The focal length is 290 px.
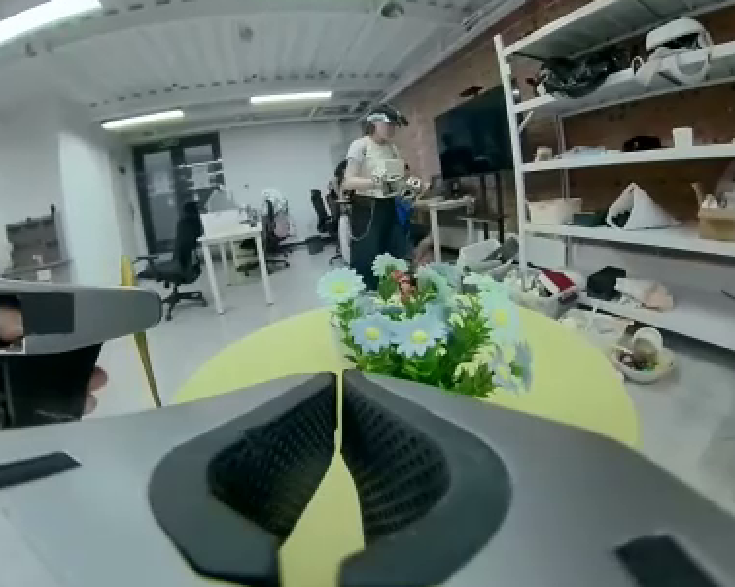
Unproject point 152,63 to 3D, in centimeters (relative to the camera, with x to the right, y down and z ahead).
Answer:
(-281.7, -288.3, 247.5)

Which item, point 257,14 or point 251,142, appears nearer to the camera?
point 257,14

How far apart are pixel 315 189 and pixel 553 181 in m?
4.48

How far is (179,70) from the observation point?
288.4cm

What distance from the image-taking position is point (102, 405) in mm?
1596

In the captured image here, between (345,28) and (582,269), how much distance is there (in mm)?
3870

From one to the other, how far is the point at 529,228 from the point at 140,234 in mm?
6325

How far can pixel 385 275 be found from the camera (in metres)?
0.32

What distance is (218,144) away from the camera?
480.4 cm

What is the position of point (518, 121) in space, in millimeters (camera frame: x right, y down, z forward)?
(1215, -1272, 1922)

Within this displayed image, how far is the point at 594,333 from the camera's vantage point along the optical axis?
159.1cm

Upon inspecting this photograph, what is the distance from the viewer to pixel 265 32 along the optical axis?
99.27 inches

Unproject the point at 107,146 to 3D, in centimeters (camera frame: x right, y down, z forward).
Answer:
(-463.0, -238.2, 363.0)

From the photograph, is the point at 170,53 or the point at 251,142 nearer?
the point at 170,53

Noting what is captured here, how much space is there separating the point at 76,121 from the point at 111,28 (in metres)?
2.39

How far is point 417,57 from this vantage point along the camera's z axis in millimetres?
3847

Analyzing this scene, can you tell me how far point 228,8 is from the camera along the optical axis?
1788 mm

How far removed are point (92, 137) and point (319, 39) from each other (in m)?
4.09

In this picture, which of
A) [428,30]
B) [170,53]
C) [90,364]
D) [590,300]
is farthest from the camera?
[428,30]

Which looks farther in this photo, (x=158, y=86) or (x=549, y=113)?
(x=158, y=86)

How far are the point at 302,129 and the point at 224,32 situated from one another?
9.742 ft

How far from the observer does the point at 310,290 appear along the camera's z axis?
11.961 feet

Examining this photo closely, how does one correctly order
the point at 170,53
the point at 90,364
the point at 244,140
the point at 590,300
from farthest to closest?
the point at 244,140
the point at 170,53
the point at 590,300
the point at 90,364
